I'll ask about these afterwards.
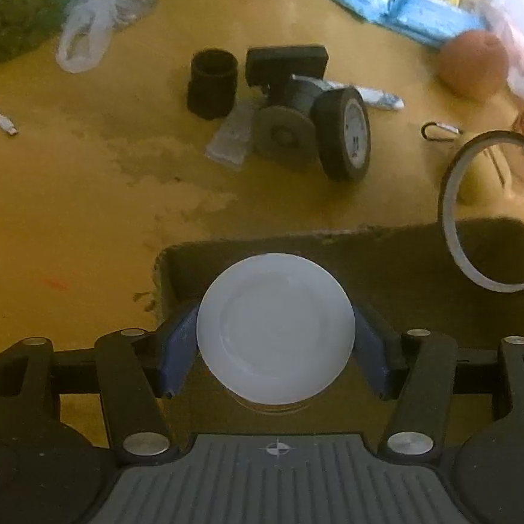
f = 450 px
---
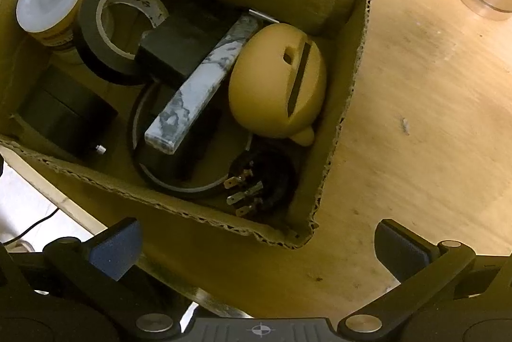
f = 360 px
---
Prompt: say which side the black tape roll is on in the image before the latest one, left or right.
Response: Right

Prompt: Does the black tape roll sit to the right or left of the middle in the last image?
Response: Left

